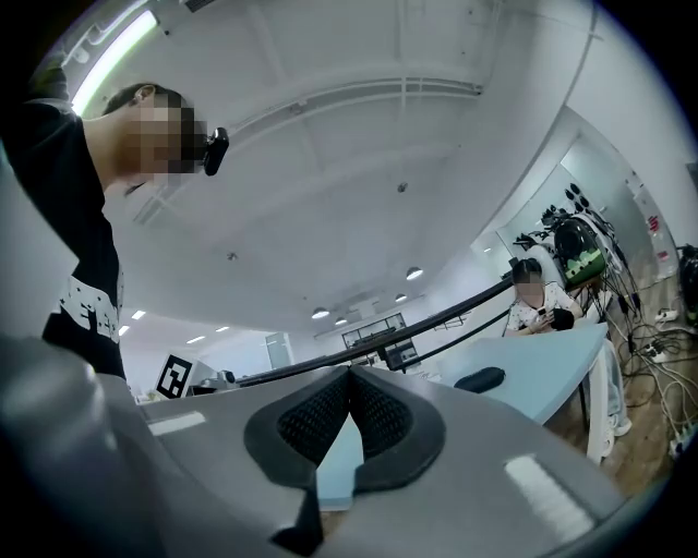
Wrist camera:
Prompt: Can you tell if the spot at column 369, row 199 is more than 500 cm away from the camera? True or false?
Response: false

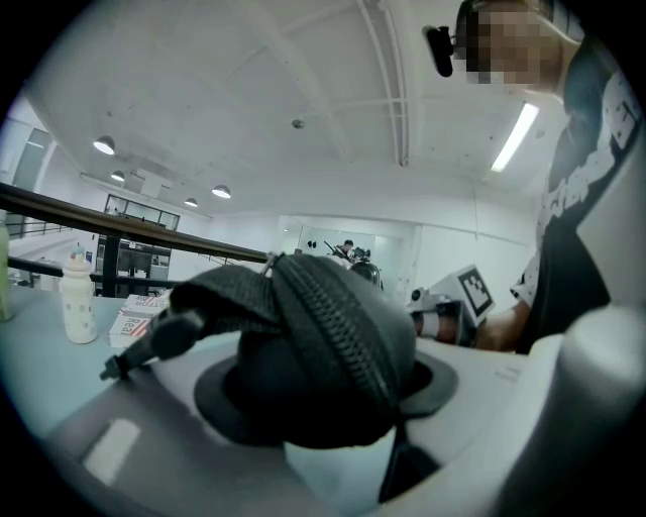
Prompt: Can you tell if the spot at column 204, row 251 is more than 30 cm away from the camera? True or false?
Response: true

